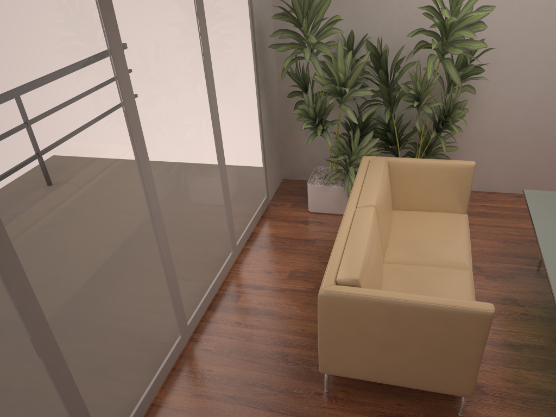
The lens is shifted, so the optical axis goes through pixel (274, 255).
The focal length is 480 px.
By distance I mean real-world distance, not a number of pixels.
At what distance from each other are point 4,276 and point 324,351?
1676 mm

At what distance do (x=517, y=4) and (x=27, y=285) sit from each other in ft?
13.8

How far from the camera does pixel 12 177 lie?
1.76m

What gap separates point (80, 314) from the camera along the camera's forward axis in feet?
7.28

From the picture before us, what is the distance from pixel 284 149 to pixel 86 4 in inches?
130

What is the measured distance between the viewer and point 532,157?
15.0 ft

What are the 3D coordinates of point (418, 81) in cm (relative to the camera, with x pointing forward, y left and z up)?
(363, -109, 131)

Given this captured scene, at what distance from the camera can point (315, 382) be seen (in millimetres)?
3019

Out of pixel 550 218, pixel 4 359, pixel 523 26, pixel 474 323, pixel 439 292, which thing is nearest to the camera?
pixel 4 359

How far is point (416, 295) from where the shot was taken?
2.43 metres

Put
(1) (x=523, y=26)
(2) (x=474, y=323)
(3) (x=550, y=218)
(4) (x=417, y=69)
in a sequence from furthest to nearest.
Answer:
(1) (x=523, y=26) → (4) (x=417, y=69) → (3) (x=550, y=218) → (2) (x=474, y=323)

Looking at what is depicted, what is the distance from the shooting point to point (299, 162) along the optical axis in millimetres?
5269

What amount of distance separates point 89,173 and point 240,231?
212cm

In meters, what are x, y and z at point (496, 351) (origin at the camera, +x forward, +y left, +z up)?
(3.13, -1.45, -0.63)

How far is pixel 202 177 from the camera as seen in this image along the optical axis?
3.35 meters

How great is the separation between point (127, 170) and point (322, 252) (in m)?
2.13

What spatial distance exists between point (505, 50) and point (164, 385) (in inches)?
154

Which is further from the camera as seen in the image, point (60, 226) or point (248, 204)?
point (248, 204)

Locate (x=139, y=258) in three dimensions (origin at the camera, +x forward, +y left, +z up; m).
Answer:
(2.66, 0.75, -0.02)

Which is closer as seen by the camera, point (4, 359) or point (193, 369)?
point (4, 359)

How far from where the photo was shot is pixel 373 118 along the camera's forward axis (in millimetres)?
4774

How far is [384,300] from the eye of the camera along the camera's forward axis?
2.43 meters

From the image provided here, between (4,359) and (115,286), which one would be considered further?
(115,286)
